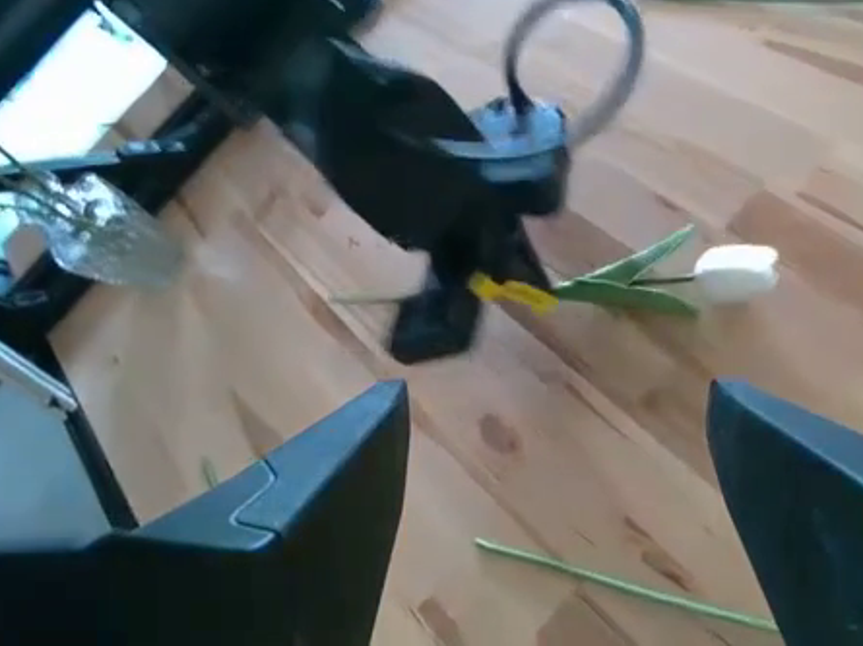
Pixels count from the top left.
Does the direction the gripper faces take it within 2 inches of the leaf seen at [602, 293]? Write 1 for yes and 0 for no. 0
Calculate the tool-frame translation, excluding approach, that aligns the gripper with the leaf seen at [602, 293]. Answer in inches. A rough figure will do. It's 2 inches to the right and 4 inches down in the gripper's frame.
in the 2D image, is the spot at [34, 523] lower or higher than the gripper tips The spot at [34, 523] is lower in the 2D image.
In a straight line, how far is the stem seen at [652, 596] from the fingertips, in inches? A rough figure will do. It's 11 inches.
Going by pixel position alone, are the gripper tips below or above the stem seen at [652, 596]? In the photo, the gripper tips are above the stem seen at [652, 596].
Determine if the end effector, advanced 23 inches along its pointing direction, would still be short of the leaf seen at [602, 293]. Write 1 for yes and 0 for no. 0
